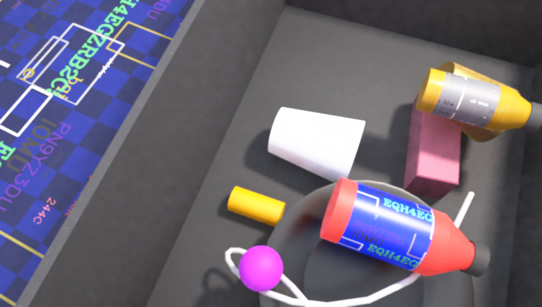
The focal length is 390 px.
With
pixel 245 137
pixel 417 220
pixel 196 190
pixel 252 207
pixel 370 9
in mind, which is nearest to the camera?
pixel 417 220

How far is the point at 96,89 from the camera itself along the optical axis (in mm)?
583

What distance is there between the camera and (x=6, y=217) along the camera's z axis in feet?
1.659

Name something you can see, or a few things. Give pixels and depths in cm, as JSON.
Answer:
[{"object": "bottle", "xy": [477, 103], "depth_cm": 39.5}, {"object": "ball", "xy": [260, 268], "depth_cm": 36.1}, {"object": "cup", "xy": [316, 141], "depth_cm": 45.2}]

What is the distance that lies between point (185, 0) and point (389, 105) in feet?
1.220

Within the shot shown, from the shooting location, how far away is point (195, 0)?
0.356 meters

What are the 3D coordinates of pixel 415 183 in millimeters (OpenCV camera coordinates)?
(172, 36, 471)

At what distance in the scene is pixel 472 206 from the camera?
49.2cm

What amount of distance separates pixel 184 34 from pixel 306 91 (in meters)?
0.262

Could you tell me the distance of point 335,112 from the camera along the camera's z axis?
1.815ft

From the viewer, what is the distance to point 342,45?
1.973ft

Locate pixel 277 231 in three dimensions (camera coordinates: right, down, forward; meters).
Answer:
(0.007, 0.084, 0.426)

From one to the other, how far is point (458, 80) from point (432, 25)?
0.207 meters

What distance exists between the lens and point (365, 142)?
0.532 m

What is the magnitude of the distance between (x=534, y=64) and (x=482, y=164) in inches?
7.21

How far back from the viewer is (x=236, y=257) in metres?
0.474

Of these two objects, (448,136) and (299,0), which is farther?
(299,0)

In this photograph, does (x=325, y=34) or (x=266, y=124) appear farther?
(x=325, y=34)
